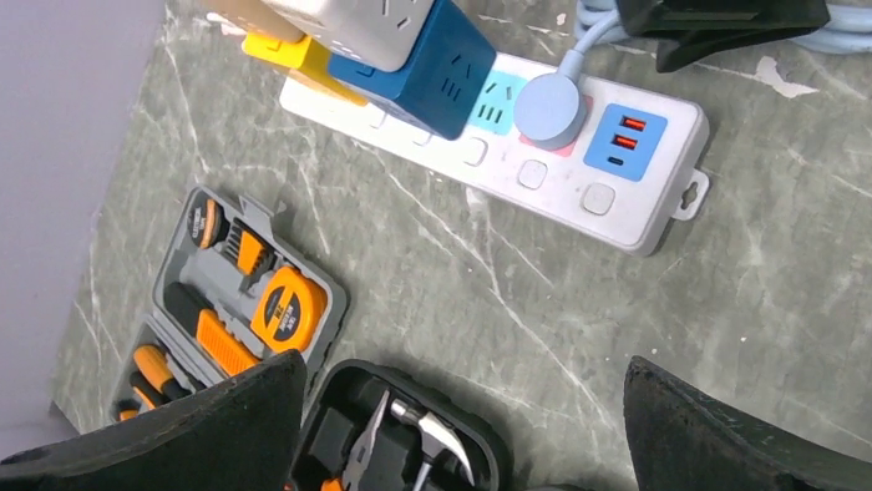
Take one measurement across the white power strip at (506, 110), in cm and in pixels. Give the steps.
Real span ≈ 7.7 cm
Opposite edges: (475, 187), (528, 59)
Span in pixels = sqrt((528 - 475)^2 + (187 - 59)^2) = 139 px
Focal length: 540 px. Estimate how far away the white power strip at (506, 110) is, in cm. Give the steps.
Distance from the camera = focal length * real span / span in pixels = 540 * 7.7 / 139 = 29.9 cm
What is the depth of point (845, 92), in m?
0.254
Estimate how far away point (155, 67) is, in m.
0.545
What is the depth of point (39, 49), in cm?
48.7
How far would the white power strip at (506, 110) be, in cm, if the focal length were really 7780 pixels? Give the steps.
Distance from the camera = focal length * real span / span in pixels = 7780 * 7.7 / 139 = 431.0 cm
